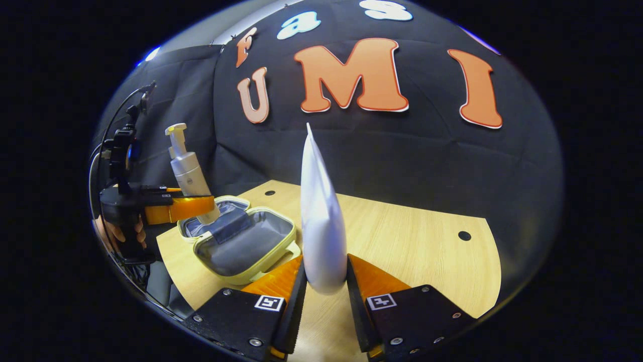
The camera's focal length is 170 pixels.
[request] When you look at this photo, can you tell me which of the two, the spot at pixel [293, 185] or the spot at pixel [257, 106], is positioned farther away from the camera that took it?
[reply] The spot at pixel [293, 185].
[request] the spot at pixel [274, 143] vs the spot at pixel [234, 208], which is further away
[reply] The spot at pixel [274, 143].
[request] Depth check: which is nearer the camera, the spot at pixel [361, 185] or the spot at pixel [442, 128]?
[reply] The spot at pixel [442, 128].
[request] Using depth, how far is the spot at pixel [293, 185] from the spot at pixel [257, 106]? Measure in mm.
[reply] 478 mm.
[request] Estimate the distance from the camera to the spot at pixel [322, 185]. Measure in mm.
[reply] 92 mm.
